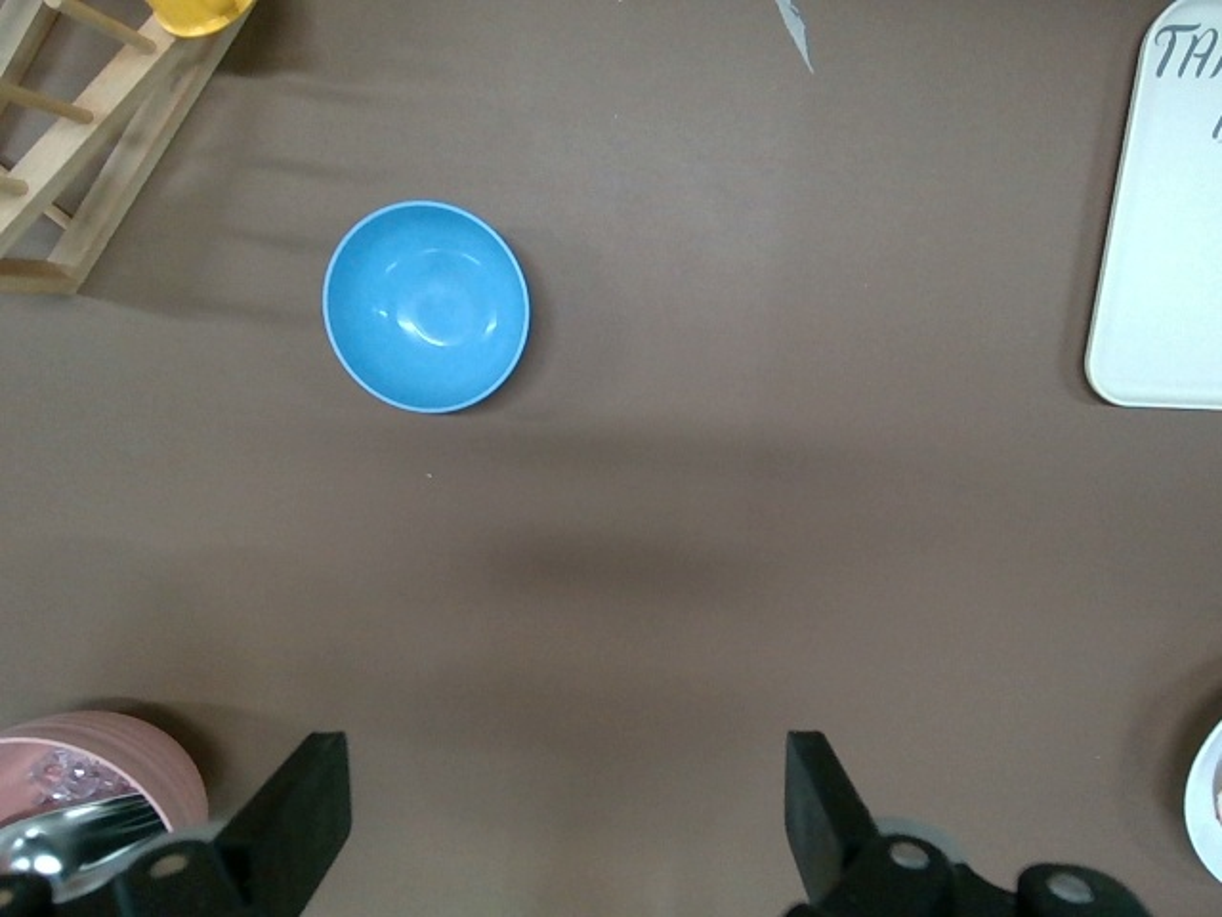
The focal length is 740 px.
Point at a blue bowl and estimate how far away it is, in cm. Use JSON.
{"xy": [426, 300], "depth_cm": 52.0}
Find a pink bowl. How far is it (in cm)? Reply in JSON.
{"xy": [121, 740], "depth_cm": 55.1}
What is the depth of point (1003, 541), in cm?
56.0
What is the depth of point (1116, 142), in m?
0.497
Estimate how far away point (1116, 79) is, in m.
0.489
